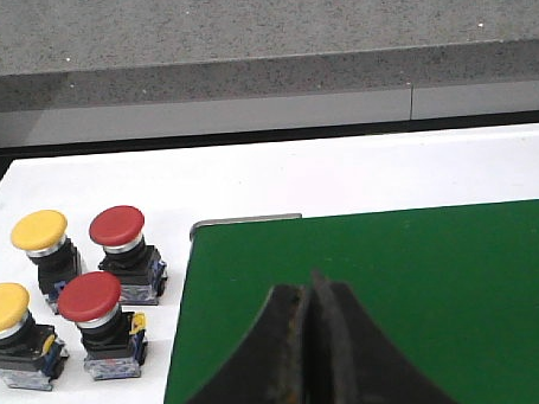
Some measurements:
the green conveyor belt near column 507, row 297 to the red button near column 117, row 225 straight line = 0.26 metres
the red button near column 117, row 225 width (real) = 0.04 metres
depth reading for the red button near column 117, row 225 = 0.41 metres
